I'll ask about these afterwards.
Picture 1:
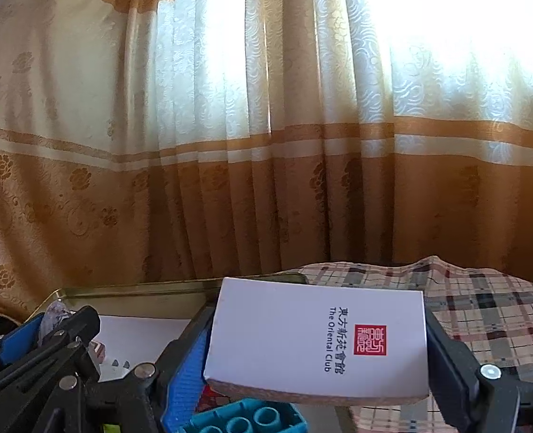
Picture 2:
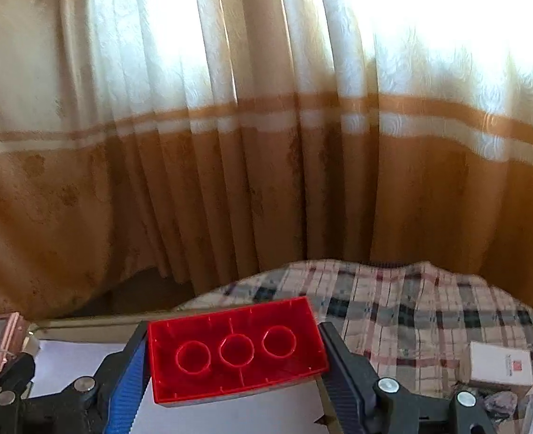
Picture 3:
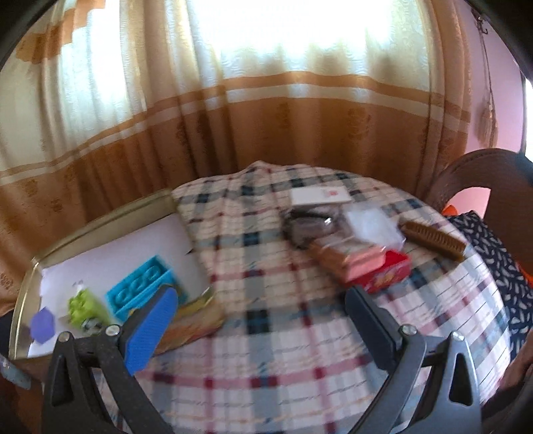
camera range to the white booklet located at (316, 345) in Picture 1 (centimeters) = 8.7
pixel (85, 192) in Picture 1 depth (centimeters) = 90.7
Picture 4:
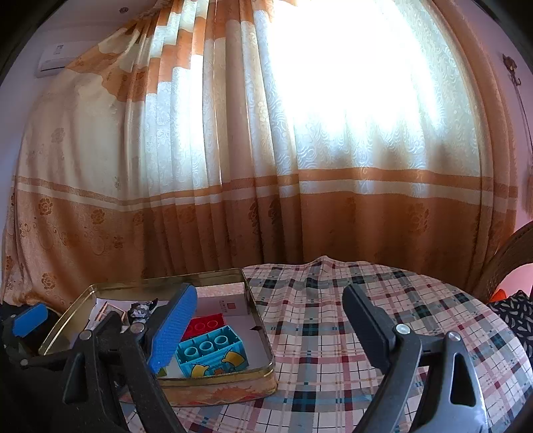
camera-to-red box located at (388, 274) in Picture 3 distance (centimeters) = 14.8
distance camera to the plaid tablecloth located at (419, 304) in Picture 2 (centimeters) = 27.3
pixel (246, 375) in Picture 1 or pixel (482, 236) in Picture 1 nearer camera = pixel (246, 375) in Picture 1
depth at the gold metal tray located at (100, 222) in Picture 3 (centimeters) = 23.1
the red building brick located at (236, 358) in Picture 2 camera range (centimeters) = 9.4
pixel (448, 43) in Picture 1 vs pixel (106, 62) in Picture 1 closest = pixel (448, 43) in Picture 1
